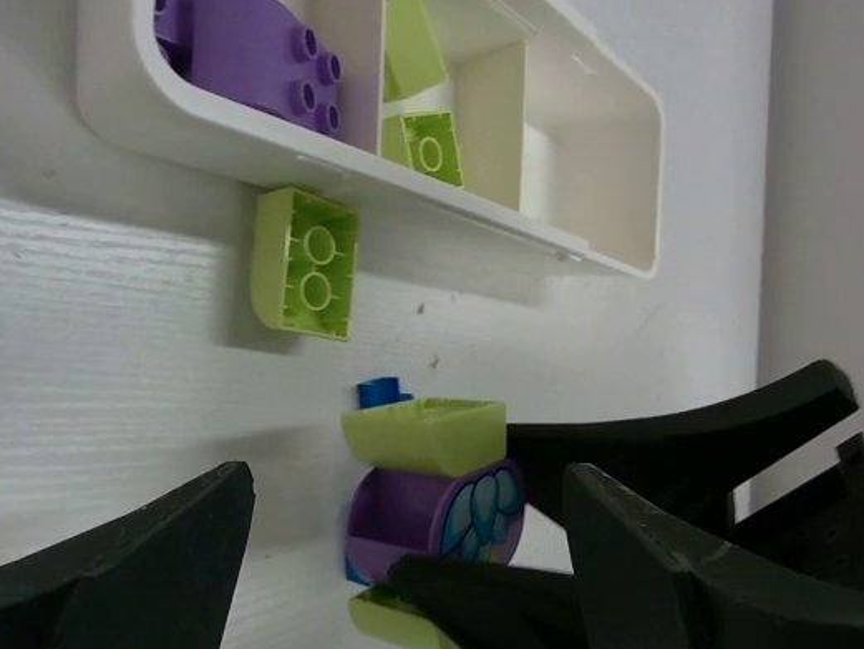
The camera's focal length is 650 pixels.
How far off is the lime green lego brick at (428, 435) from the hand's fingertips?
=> 3.2 cm.
